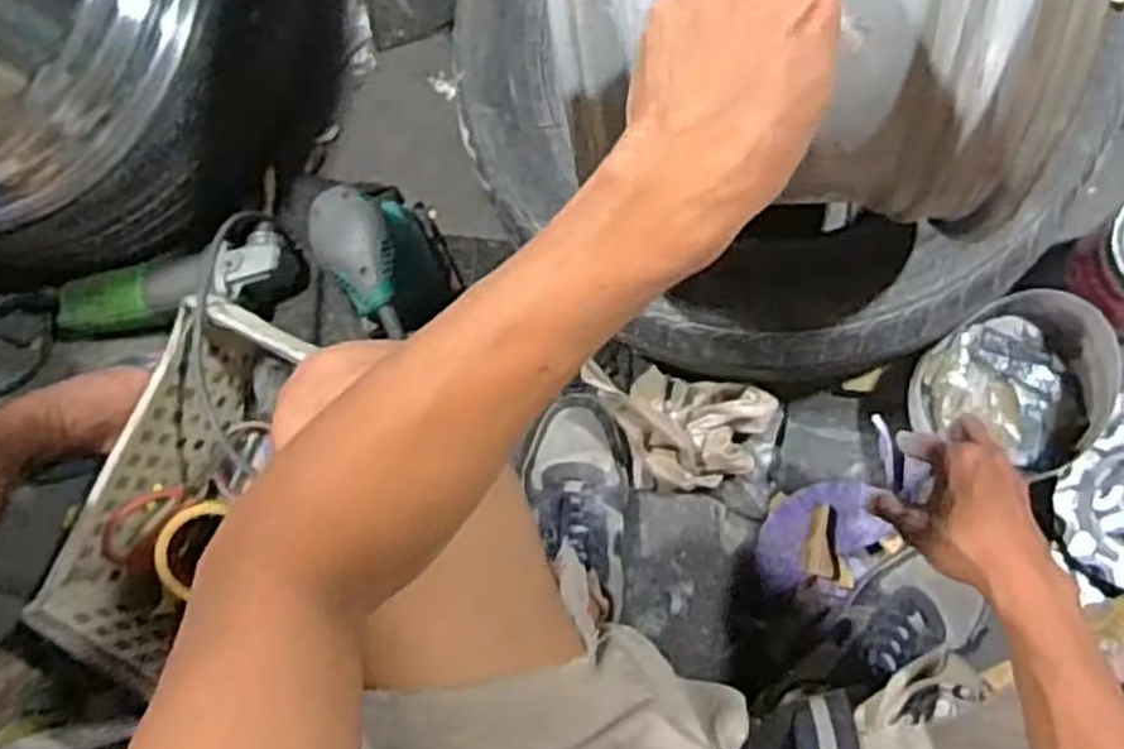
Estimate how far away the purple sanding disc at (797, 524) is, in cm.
81.1
